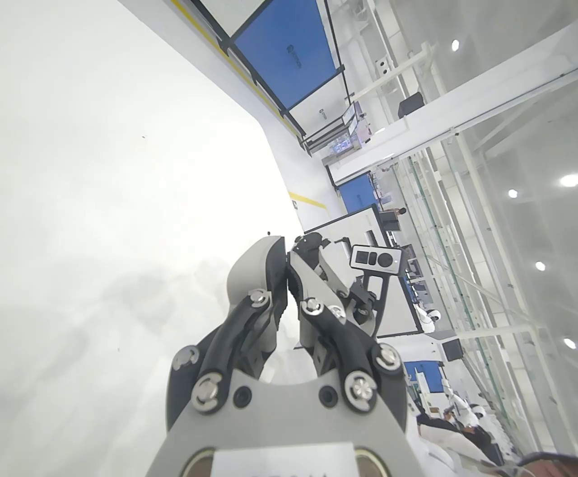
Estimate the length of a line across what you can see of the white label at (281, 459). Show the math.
True size ≈ 3.3 cm
Edges: (213, 459), (355, 459)
Size in the image = 355 - 213 = 142 px
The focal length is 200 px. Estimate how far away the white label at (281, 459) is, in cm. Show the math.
Distance from the camera = focal length × true size / size in the image = 200 × 3.3 / 142 = 4.6 cm
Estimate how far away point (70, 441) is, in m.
0.128
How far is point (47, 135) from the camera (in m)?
0.162
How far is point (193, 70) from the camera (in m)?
0.375
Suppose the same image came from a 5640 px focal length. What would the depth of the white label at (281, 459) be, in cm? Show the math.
Distance from the camera = focal length × true size / size in the image = 5640 × 3.3 / 142 = 131.1 cm
